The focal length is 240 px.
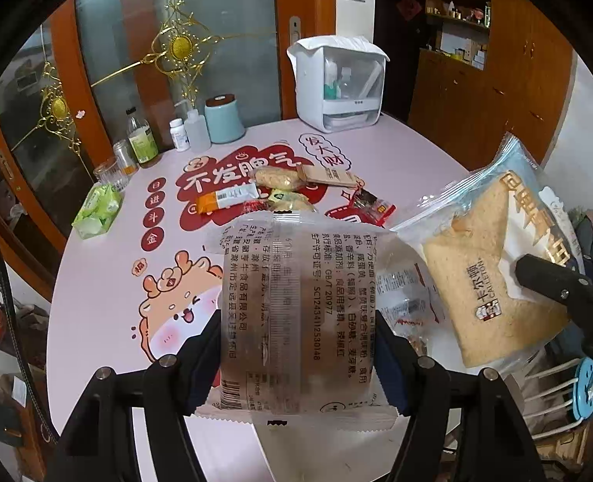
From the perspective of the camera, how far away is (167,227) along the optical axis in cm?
42.3

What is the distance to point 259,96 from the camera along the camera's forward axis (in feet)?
2.242

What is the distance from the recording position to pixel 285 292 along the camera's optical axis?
0.316 ft

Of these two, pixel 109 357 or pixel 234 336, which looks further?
pixel 109 357

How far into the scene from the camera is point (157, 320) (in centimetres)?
30.0

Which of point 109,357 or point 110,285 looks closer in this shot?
point 109,357

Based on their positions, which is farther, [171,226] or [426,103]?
[426,103]

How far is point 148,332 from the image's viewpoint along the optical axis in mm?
287

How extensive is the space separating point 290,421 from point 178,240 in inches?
15.36

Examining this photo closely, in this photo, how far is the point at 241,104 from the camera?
26.78 inches

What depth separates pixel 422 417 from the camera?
1.83 inches

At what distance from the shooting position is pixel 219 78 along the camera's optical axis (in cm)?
58.4

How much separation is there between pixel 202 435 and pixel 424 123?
8.211 ft

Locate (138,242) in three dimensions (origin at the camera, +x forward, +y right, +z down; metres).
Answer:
(0.402, -0.315, -0.001)

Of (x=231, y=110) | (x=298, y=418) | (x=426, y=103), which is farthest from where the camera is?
(x=426, y=103)

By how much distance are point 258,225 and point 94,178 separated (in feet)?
2.853

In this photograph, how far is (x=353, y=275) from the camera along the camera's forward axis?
0.329 feet

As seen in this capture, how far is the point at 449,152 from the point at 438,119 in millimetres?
308

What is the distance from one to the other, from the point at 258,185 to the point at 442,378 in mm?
463

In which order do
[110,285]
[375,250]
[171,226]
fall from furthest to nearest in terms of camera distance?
[171,226] > [110,285] > [375,250]

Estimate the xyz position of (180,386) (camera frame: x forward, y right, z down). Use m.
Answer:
(0.062, -0.039, 0.048)

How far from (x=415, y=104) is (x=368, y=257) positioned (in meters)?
2.448

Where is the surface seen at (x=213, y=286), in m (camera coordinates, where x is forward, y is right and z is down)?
(0.340, -0.125, 0.068)
